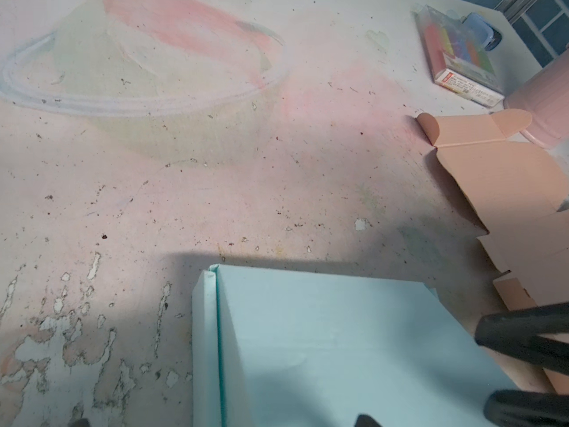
Estimate the distance from the camera to the spot at (34, 211).
Answer:
about 16 centimetres
Find the distance between the spot at (59, 223) and the camera.
Answer:
about 16 centimetres
Depth reading at the spot at (102, 274)?
Answer:
about 16 centimetres
Tell me how far into the scene the spot at (392, 81) sits, measured from the camera.
Answer:
about 42 centimetres
